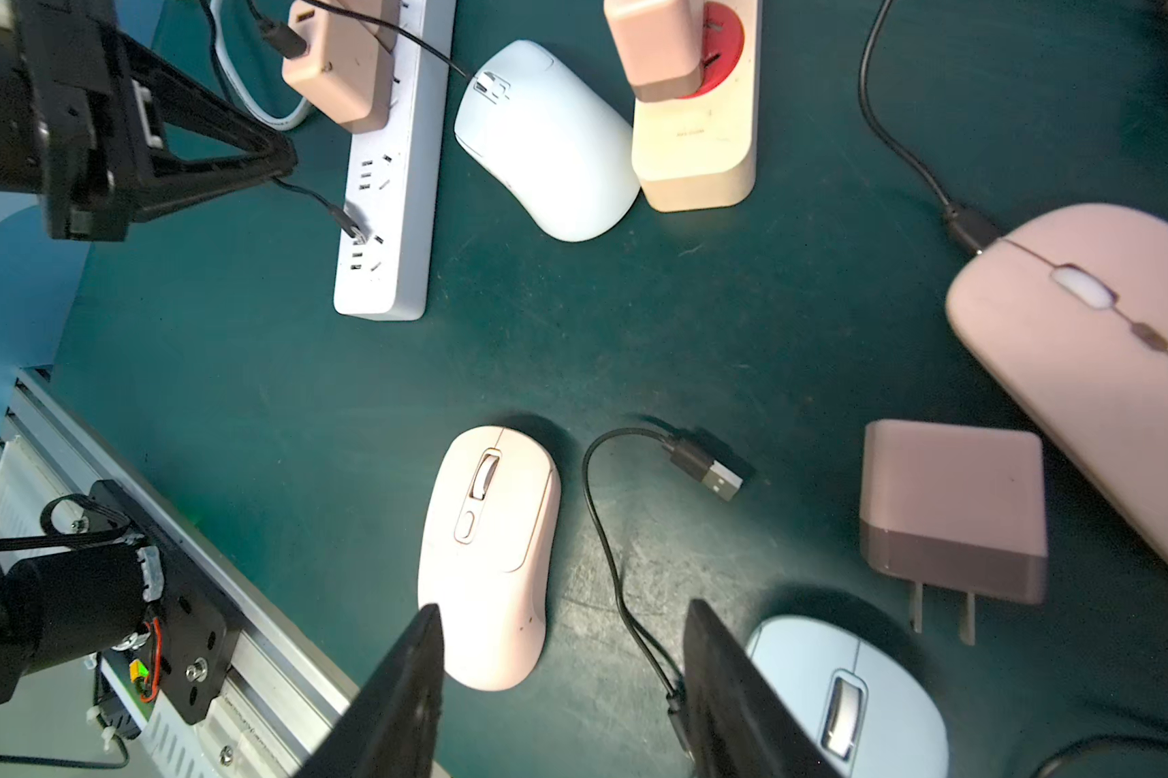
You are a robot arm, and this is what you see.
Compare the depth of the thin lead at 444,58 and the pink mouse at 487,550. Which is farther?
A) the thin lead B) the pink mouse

A

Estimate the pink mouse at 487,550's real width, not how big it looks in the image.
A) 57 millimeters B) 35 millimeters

A

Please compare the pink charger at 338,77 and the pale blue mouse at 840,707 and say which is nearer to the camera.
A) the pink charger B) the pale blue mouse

B

